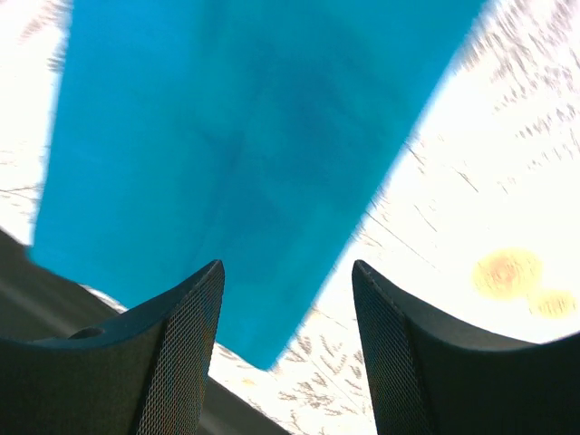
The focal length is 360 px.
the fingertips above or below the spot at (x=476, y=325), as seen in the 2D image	Above
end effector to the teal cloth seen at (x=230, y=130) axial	0.093 m
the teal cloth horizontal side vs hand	Left
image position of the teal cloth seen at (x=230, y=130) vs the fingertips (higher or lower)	Higher
